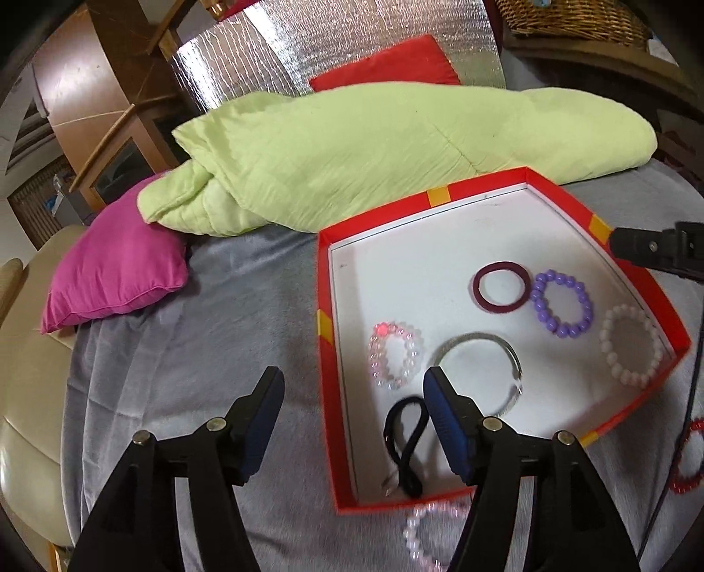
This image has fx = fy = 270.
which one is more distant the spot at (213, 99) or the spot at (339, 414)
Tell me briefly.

the spot at (213, 99)

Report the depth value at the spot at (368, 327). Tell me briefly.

The spot at (368, 327) sits about 22.2 centimeters away.

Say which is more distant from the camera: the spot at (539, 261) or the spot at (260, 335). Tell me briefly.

The spot at (260, 335), it's more distant.

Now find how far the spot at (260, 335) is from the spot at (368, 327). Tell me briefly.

About 11.9 centimeters apart.

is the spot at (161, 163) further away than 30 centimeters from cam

Yes.

